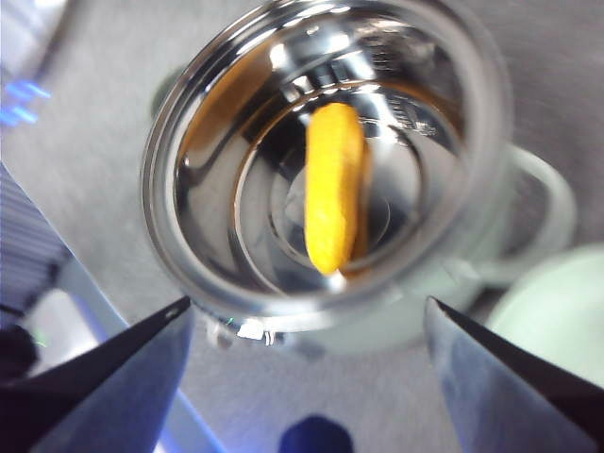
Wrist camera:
<question>Can u tell how long the yellow corn @ (332, 198) is
Use a full sentence.</question>
<answer>In the real world, the longest dimension of the yellow corn @ (332, 198) is about 131 millimetres.</answer>
